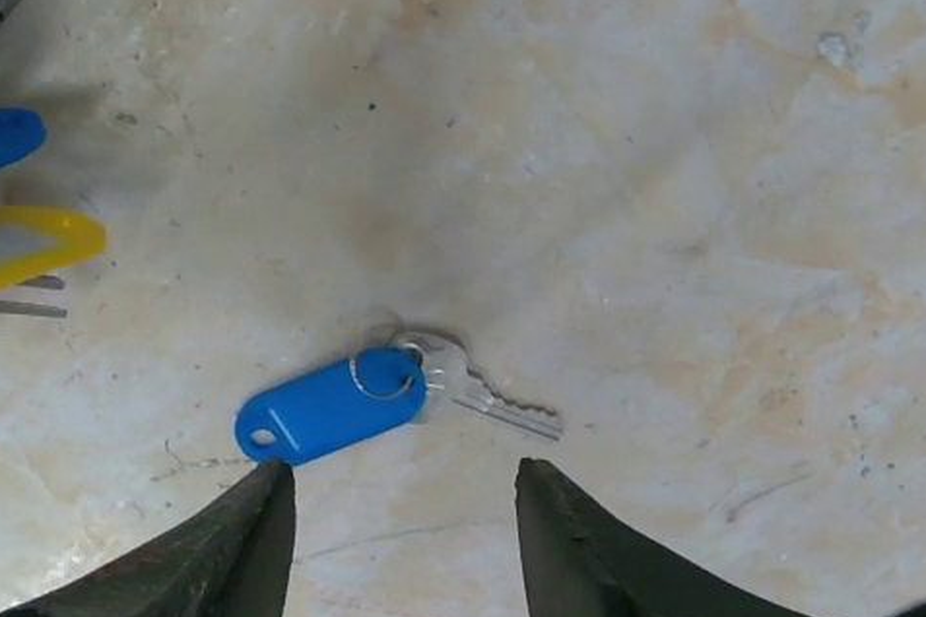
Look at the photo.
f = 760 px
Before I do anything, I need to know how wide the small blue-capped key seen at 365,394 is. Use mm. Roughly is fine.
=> 20 millimetres
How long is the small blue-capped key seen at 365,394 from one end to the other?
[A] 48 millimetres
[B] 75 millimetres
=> [A] 48 millimetres
